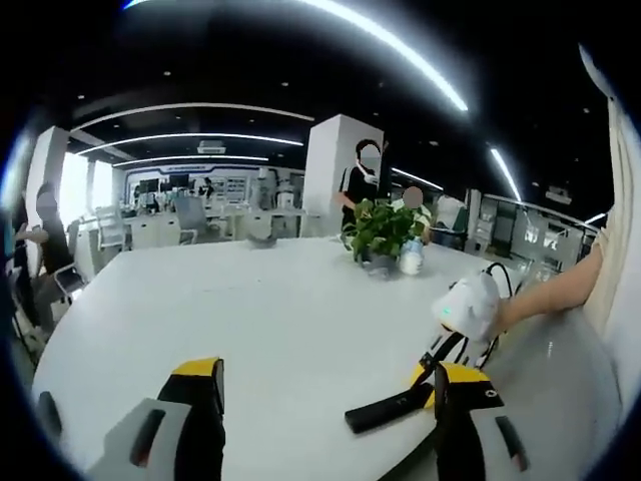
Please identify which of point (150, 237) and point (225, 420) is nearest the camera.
Point (225, 420).

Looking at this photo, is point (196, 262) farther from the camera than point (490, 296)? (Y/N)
Y.

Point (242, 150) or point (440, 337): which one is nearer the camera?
Point (440, 337).

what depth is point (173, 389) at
Approx. 61 millimeters.

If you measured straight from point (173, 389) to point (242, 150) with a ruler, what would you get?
Approx. 5741 millimeters.

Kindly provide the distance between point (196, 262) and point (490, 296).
Approx. 898 millimeters.

